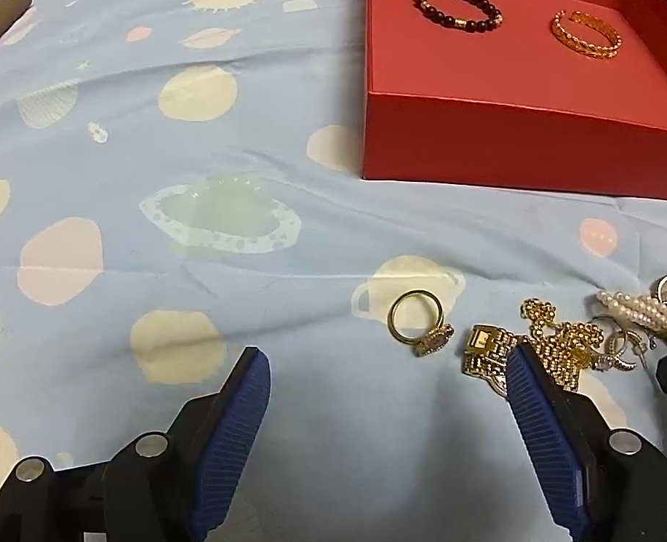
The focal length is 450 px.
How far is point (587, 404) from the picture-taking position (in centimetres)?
8.4

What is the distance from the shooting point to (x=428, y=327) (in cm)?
16.1

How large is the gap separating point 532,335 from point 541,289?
2.1 cm

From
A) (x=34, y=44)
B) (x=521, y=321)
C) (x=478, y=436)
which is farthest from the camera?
(x=34, y=44)

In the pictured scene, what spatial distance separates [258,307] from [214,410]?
7.3cm

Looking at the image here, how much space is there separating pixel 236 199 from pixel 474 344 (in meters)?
0.113

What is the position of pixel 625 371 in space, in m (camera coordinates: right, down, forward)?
(0.115, 0.042, 0.150)

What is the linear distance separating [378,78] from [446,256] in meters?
0.118

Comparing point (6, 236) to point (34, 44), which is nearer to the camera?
point (6, 236)

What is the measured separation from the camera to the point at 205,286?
167 millimetres

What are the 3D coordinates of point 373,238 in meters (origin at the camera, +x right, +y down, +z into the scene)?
(0.016, -0.013, 0.177)

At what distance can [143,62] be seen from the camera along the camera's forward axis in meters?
0.242

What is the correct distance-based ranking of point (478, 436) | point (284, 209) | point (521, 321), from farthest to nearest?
point (284, 209), point (521, 321), point (478, 436)

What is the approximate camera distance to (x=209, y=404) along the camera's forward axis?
0.315 feet

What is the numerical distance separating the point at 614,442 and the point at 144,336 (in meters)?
0.146

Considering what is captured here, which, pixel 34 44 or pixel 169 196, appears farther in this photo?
pixel 34 44

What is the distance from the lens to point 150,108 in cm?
21.9

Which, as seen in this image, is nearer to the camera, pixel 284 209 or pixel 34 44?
pixel 284 209

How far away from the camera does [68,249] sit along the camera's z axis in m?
0.176

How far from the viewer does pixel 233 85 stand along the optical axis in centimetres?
22.9

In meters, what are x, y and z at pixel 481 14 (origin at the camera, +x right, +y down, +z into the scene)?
(0.104, -0.187, 0.278)

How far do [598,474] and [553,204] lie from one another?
0.145 metres

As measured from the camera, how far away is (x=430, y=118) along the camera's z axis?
0.530 ft
